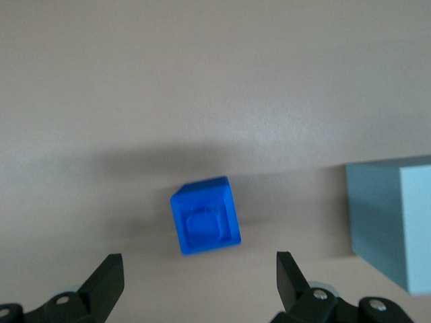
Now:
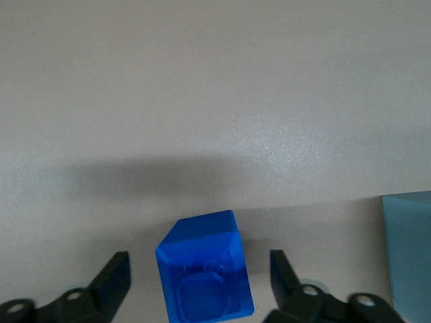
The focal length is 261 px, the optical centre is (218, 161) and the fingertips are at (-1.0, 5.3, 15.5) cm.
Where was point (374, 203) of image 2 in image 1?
[339, 170]
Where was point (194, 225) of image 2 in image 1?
[197, 186]
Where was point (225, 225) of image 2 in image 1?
[220, 183]
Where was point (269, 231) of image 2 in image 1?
[255, 191]
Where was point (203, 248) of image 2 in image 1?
[204, 198]
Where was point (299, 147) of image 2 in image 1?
[280, 125]
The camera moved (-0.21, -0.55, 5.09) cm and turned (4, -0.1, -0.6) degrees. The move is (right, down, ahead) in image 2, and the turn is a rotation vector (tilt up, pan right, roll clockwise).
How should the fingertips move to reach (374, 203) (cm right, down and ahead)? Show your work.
In image 1: (339, 170)
Lens distortion: small
Without the rotation = (339, 170) rotated by (-4, 0.1, 0.6) degrees = (340, 190)
Disparity in x = 340 - 374 = -34 px
Pixels from centre = 340 - 218 = 122 px
Depth = (focal length × move right - pixels from centre × move ahead) / disparity = (261 × (-0.21) - 122 × 5.09) / (-34) = (-54.81 - 620.98) / (-34) = -675.79 / (-34) = 19.9 cm
Right of the camera ≈ 12.1 cm
Down from the camera ≈ 3.2 cm
Offset = (right, down, depth) - fingertips = (12.1, 3.2, 19.9) - (-1.0, 5.3, 15.5) = (13.1, -2.1, 4.4) cm
Between the fingers? no
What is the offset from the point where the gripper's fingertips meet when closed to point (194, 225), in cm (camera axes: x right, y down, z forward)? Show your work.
In image 1: (197, 186)
Lens distortion: small
Without the rotation = (197, 186) rotated by (-4, 0.1, 0.6) degrees = (197, 204)
Disparity in y = 204 - 225 = -21 px
Pixels from centre = 204 - 161 = 43 px
Depth = (focal length × move down - pixels from centre × move ahead) / disparity = (261 × (-0.55) - 43 × 5.09) / (-21) = (-143.55 - 218.87) / (-21) = -362.42 / (-21) = 17.3 cm
Right of the camera = (x - centre x) × depth / focal length = (194 - 218) × 17.3 / 261 = -1.6 cm
Down from the camera = (y - centre y) × depth / focal length = (225 - 161) × 17.3 / 261 = 4.2 cm
Offset = (right, down, depth) - fingertips = (-1.6, 4.2, 17.3) - (-1.0, 5.3, 15.5) = (-0.6, -1.1, 1.8) cm
Between the fingers? no
